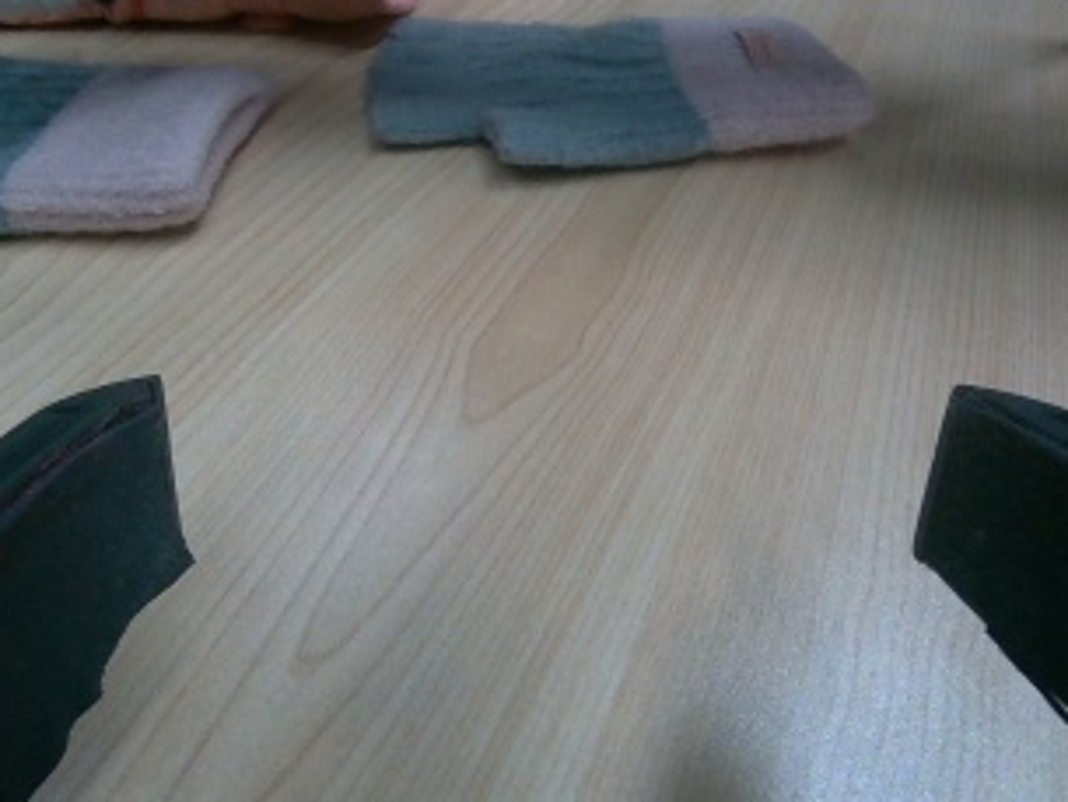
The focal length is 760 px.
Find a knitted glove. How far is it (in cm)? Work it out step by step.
Position in the image: (632, 92)
Edges: (369, 92), (866, 92)
Apparent size = 866 − 369 = 497 px
Actual size ≈ 16.0 cm
Depth = focal length × actual size / apparent size = 760 × 16.0 / 497 = 24.5 cm
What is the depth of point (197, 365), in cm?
17.3
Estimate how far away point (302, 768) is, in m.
0.113
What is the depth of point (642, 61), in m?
0.257
